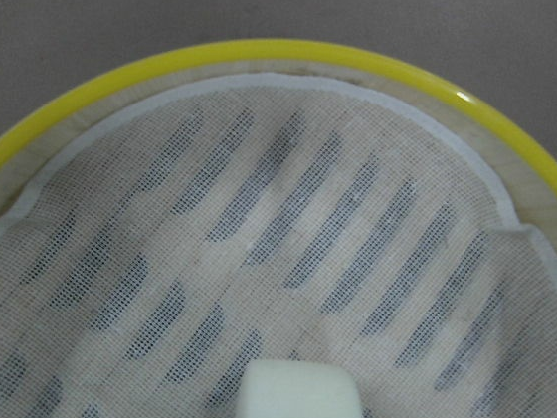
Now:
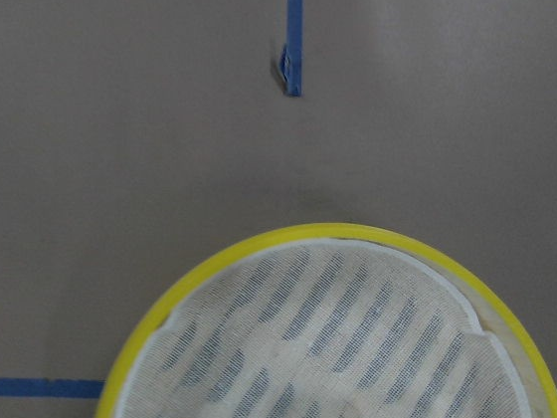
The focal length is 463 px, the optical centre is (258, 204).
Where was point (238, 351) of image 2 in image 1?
[138, 256]
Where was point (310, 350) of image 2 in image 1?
[250, 255]
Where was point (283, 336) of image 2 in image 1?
[209, 235]
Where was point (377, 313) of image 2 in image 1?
[355, 202]
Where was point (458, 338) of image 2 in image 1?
[479, 240]
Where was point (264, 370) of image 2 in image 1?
[177, 284]
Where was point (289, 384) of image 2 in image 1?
[216, 305]
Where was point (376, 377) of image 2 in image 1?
[351, 297]
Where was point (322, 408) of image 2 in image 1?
[266, 340]
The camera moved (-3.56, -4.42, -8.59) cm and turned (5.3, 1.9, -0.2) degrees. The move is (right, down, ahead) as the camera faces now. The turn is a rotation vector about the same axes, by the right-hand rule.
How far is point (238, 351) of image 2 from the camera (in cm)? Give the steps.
In image 1: (138, 256)
Lens distortion: small
Corrected for the turn = (138, 256) rotated by (-5.3, -1.9, 0.2) degrees = (119, 300)
Shift in x = 119 - 238 = -119 px
Pixels from centre = 119 - 258 = -139 px
Depth = (focal length * move right - pixels from centre * move ahead) / shift = (463 * (-3.56) - (-139) * (-8.59)) / (-119) = (-1648.28 - 1194.01) / (-119) = -2842.29 / (-119) = 23.9 cm
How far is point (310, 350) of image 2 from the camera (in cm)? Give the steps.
In image 1: (250, 255)
Lens distortion: small
Corrected for the turn = (250, 255) rotated by (-5.3, -1.9, 0.2) degrees = (234, 299)
Shift in x = 234 - 310 = -76 px
Pixels from centre = 234 - 258 = -24 px
Depth = (focal length * move right - pixels from centre * move ahead) / shift = (463 * (-3.56) - (-24) * (-8.59)) / (-76) = (-1648.28 - 206.16) / (-76) = -1854.44 / (-76) = 24.4 cm
